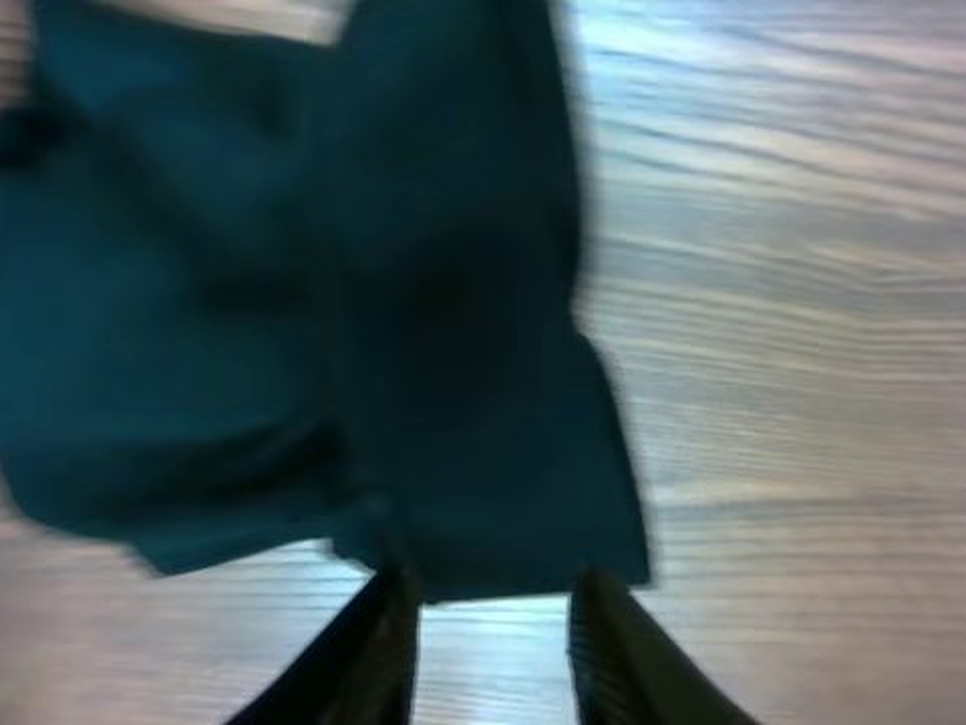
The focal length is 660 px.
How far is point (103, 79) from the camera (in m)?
0.224
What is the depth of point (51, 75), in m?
0.225
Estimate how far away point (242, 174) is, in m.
0.232
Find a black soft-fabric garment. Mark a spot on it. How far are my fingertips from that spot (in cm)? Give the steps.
Where the fingertips would meet: pixel (489, 600), depth ~ 9.5 cm
Black soft-fabric garment: pixel (280, 363), depth ~ 25.6 cm
Ahead = object depth - fingertip depth = 25.6 - 9.5 = 16.1 cm
Right of the fingertips ~ -8.2 cm
Down from the fingertips ~ -3.3 cm
Total distance = sqrt(ahead**2 + right**2 + down**2) = sqrt(16.1**2 + (-8.2)**2 + (-3.3)**2) = 18.4 cm
